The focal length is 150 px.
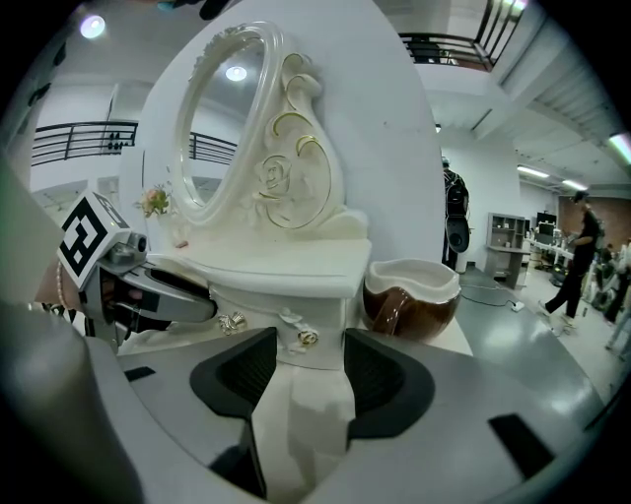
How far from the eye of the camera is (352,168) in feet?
0.61

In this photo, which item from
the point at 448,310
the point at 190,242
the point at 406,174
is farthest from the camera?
the point at 190,242

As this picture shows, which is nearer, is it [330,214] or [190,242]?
[330,214]

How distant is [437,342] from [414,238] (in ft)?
0.43

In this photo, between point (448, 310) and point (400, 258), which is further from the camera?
point (400, 258)

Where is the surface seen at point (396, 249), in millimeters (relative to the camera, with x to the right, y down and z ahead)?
(116, -9, 191)

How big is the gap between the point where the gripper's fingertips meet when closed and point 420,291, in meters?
0.09

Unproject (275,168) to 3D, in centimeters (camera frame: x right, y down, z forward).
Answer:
(-5.2, -12.0, 18.5)

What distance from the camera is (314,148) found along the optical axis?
167mm

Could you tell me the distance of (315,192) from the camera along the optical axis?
187 mm

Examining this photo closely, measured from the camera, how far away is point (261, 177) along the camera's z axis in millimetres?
197

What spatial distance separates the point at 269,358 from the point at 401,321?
0.10 metres

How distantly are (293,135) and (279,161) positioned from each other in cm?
4.6

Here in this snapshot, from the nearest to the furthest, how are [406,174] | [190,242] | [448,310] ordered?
[448,310]
[406,174]
[190,242]

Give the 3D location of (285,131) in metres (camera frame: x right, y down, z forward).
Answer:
(-0.041, -0.183, 0.180)

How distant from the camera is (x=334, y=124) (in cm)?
17.8

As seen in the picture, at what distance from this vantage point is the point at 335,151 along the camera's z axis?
188mm

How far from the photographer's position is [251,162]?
0.709 ft

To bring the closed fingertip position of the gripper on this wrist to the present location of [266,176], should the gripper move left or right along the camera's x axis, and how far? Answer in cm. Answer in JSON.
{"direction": "left", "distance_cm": 5.8}

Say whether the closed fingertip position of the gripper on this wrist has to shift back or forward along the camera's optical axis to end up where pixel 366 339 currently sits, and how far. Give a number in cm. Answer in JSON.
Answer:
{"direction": "back", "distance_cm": 3.4}

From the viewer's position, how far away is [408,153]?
0.518 ft

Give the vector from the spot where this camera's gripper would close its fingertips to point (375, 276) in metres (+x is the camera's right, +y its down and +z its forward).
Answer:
(0.063, -0.035, 0.021)

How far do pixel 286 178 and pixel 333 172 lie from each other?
6.3 cm

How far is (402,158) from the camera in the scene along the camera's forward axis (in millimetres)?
163

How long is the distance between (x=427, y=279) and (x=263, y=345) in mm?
175

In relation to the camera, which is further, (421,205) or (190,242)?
(190,242)

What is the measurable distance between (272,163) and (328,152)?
80mm
